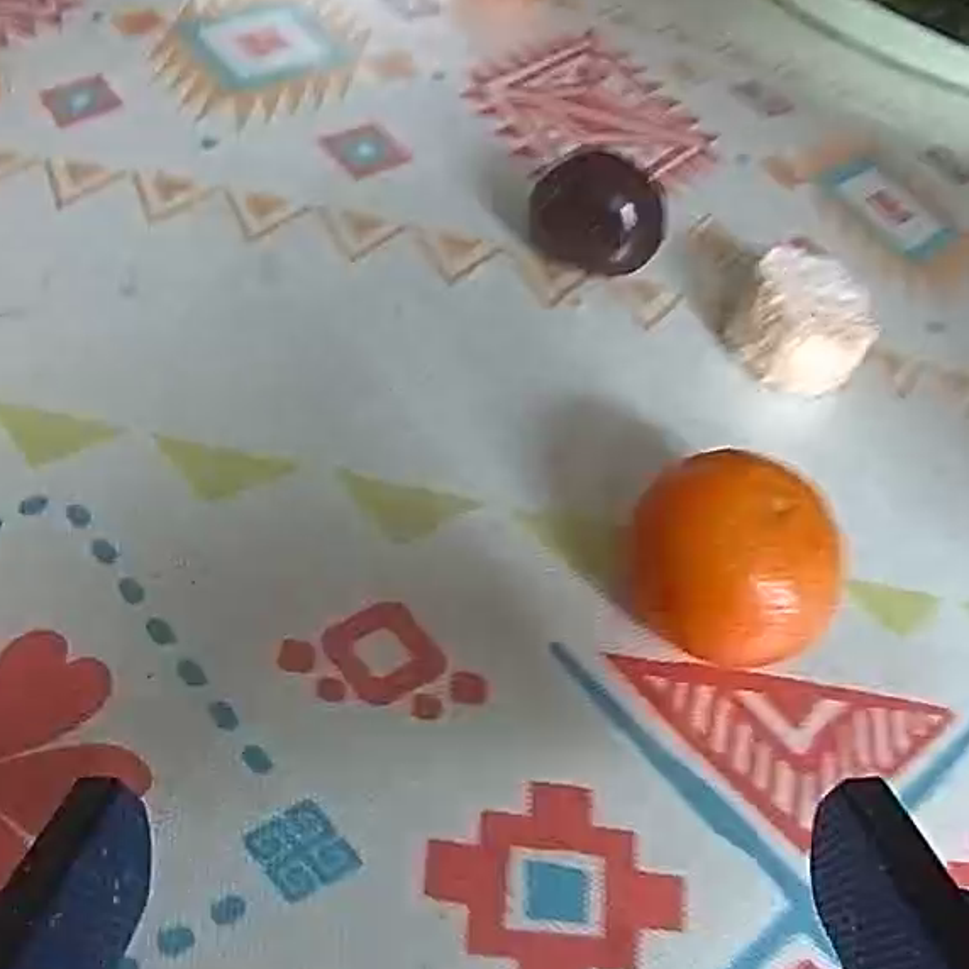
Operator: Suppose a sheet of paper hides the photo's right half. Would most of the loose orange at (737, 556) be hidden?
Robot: yes
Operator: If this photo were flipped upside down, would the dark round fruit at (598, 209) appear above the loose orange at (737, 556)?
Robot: no
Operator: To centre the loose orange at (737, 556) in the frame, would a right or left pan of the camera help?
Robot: right
